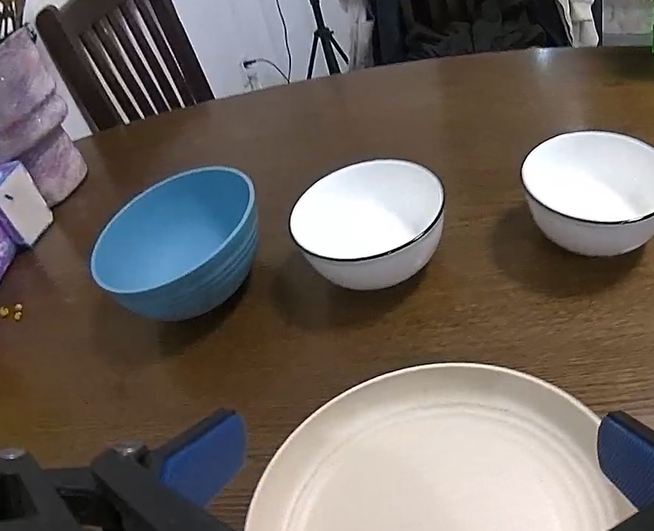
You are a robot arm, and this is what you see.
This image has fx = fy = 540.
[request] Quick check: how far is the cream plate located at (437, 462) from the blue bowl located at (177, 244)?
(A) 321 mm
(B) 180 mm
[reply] (A)
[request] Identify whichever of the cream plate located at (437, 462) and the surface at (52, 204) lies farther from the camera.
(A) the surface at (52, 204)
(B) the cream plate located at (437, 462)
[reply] (A)
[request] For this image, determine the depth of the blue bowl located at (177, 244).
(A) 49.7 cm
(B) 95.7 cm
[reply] (A)
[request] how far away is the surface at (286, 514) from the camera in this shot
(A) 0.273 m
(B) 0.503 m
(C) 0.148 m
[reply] (A)
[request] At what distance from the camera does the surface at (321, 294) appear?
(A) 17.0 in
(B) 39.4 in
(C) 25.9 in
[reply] (A)
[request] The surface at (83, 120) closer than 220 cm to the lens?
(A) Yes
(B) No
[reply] (A)
